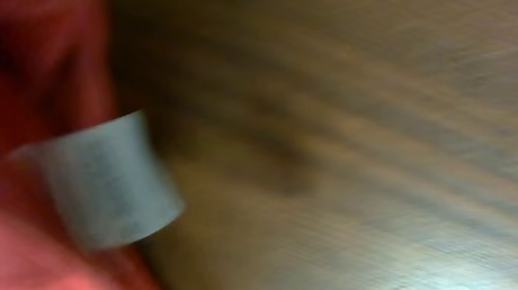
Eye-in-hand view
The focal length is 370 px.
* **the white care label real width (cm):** 3.6
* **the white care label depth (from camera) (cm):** 12.7
